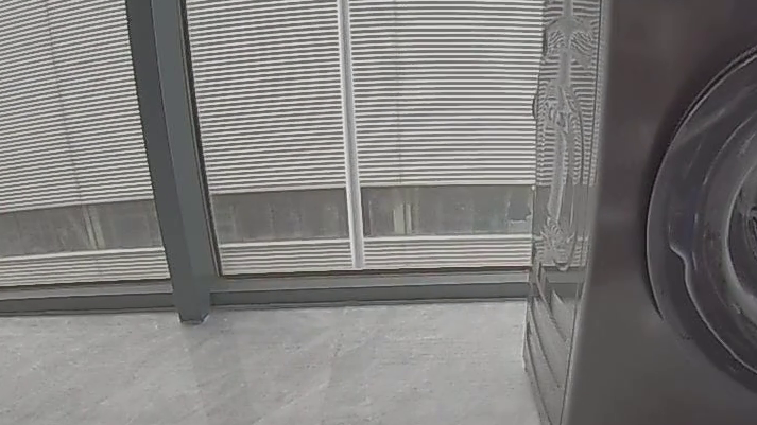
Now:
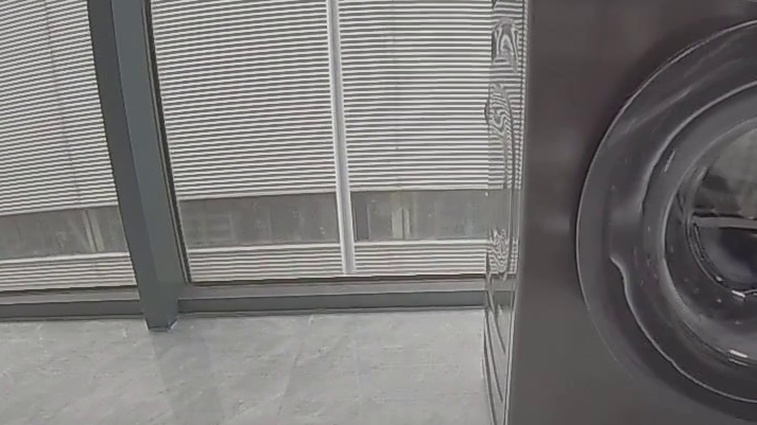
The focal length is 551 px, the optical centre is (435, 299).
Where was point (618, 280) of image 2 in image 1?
[680, 271]
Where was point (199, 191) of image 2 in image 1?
[232, 183]
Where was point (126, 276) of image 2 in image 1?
[158, 268]
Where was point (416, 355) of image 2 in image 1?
[455, 346]
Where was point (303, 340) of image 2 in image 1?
[340, 332]
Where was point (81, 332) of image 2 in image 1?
[111, 325]
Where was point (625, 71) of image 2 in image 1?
[695, 72]
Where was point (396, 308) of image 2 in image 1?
[430, 301]
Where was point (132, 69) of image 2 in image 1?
[168, 60]
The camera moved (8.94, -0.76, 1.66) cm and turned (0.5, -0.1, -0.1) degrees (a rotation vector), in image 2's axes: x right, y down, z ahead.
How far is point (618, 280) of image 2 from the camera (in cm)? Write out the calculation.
Match in image 1: (680, 271)
Lens distortion: too large to triangulate
Estimated depth: about 63.5 cm
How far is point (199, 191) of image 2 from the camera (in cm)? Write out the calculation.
Match in image 1: (232, 183)
Lens distortion: too large to triangulate
Estimated depth: about 134.3 cm
